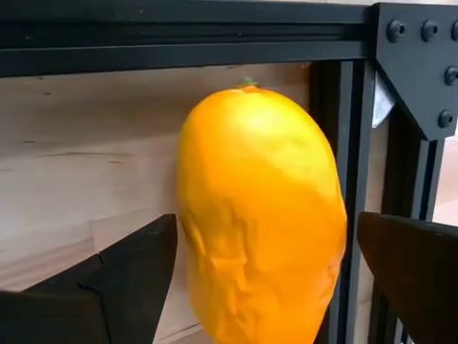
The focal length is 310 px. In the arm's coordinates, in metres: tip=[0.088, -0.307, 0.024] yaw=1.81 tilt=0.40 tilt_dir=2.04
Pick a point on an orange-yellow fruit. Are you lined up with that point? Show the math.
Orange-yellow fruit: at (258, 210)
Where the gripper would land: (270, 223)
Gap right in the image ≈ -0.010 m
Gap up in the image ≈ 0.010 m
Image right, in the arm's axes = (cos(yaw), sin(yaw)) = (cos(1.81), sin(1.81)) = (-0.237, 0.972)
Image up, in the arm's axes = (-sin(yaw), cos(yaw)) = (-0.972, -0.237)
Move = gap right · image right + gap up · image up = -0.010 · (-0.237, 0.972) + 0.010 · (-0.972, -0.237) = (-0.007, -0.012) m
New position = tip + move = (0.088, -0.307) + (-0.007, -0.012) = (0.081, -0.319) m
Length of the move = √((-0.007)² + (-0.012)²) = 0.014 m
Lined up (within 0.02 m)? 0.014 < 0.02, so yes
